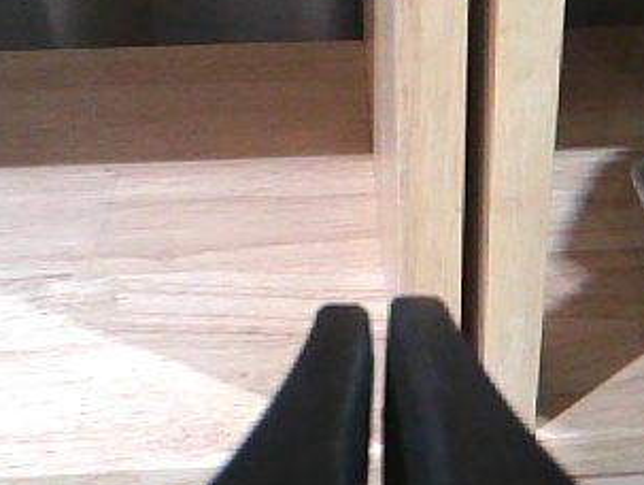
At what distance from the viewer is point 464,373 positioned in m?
0.099

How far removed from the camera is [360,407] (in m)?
0.095

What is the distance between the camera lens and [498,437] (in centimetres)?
8.8

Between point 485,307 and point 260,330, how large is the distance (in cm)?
9.9

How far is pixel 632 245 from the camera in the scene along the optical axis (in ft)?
1.325

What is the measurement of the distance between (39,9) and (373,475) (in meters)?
0.453

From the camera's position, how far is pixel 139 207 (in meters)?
0.438

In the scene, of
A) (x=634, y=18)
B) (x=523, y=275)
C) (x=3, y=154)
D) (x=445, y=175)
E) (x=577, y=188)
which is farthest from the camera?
(x=634, y=18)

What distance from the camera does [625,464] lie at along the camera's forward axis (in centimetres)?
33.3

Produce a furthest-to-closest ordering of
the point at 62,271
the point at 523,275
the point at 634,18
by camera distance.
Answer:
the point at 634,18 → the point at 62,271 → the point at 523,275

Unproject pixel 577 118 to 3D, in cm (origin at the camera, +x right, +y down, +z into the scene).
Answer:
(12.0, -5.8, 48.8)

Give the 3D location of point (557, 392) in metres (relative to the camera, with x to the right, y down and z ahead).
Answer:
(0.076, 0.048, 0.343)

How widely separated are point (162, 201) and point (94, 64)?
145 millimetres

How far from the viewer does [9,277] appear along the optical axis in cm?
40.2

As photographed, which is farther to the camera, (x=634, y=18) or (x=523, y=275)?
(x=634, y=18)

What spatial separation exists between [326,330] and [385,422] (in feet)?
0.035

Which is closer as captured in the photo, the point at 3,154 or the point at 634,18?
the point at 3,154

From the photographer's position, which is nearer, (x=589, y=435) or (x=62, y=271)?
(x=589, y=435)

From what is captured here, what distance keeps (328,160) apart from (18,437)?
0.603 ft

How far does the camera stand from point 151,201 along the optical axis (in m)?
0.443

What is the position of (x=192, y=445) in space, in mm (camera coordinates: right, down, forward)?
(-38, 60, 329)

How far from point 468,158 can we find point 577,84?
0.254 metres

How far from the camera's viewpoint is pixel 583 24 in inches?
24.48
